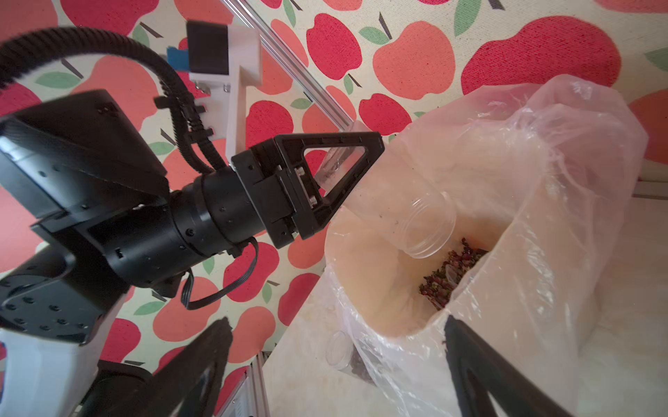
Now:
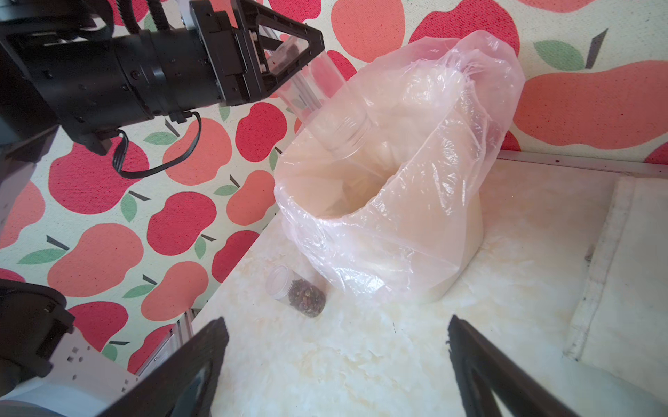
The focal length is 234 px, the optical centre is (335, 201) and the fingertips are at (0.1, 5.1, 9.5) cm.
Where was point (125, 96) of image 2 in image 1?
[183, 253]
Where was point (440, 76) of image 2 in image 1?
[510, 139]
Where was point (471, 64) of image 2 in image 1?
[554, 130]
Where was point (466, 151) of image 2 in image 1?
[564, 259]
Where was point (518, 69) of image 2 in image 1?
[631, 123]
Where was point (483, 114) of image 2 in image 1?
[583, 196]
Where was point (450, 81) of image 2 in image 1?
[524, 146]
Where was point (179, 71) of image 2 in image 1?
[230, 218]
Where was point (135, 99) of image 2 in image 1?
[192, 252]
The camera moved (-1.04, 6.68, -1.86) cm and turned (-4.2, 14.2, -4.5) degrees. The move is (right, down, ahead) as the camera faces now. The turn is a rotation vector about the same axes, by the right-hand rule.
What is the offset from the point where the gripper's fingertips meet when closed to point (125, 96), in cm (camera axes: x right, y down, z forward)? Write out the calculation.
In image 1: (183, 253)
Lens distortion: small, but non-square pixels can throw off triangulation
Depth by eye ≈ 14.9 cm
Right of the camera ≈ -13.5 cm
Down from the camera ≈ -6.2 cm
Offset = (right, down, depth) - fingertips = (-13.5, -6.2, 14.9) - (0.1, 5.1, 9.5) = (-13.6, -11.3, 5.4) cm
Between the fingers? no
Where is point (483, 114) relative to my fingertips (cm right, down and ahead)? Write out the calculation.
In image 1: (583, 196)
Lens distortion: small
Without the rotation = (583, 196) rotated by (4.2, -14.2, 4.5) degrees = (484, 195)
Shift in y = 195 - 114 = 81 px
Pixels from centre = 195 - 201 = -6 px
Depth = (focal length · move down - pixels from centre · move ahead) / shift = (234 · 6.68 - (-6) · (-1.86)) / 81 = (1563.12 - 11.16) / 81 = 1551.96 / 81 = 19.2 cm
Right of the camera ≈ 12.1 cm
Down from the camera ≈ -6.6 cm
Offset = (right, down, depth) - fingertips = (12.1, -6.6, 19.2) - (0.1, 5.1, 9.5) = (12.0, -11.7, 9.7) cm
Between the fingers? no
